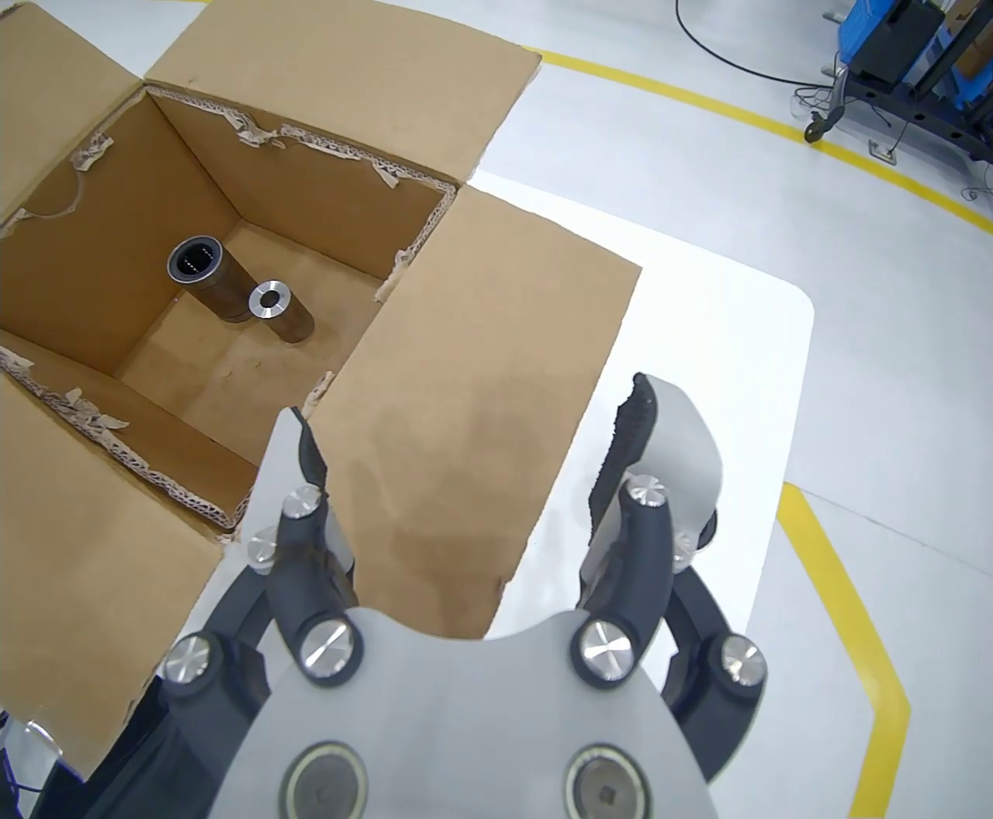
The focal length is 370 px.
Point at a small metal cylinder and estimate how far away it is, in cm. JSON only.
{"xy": [202, 265], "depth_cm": 33.5}
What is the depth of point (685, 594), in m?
0.08
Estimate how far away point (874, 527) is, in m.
0.83
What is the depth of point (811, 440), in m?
0.92
